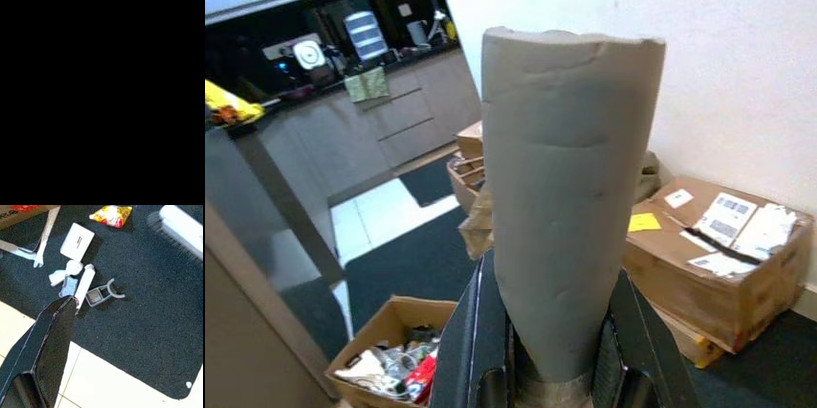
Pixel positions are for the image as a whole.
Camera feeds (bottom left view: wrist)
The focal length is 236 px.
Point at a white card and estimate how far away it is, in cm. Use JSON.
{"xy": [76, 241], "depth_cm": 72.0}
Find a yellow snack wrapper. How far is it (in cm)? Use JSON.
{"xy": [111, 216], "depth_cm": 71.0}
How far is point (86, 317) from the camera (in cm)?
75.9
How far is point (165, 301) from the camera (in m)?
0.694
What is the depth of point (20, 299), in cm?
83.6
